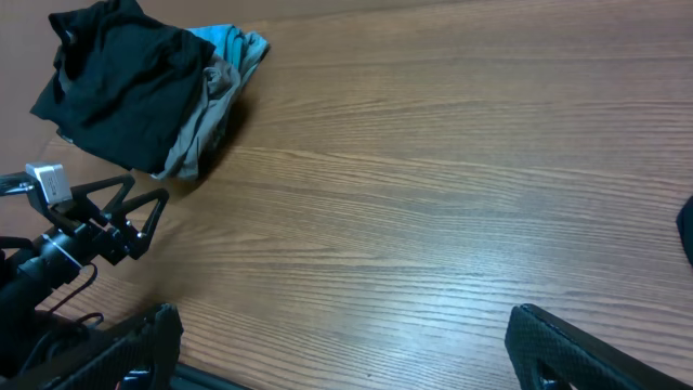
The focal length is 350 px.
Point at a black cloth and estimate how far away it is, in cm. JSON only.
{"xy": [133, 60], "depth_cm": 55.4}
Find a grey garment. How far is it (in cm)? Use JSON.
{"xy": [206, 124], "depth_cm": 59.7}
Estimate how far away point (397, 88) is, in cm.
63.3
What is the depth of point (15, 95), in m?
0.844
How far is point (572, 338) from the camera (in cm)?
7.1
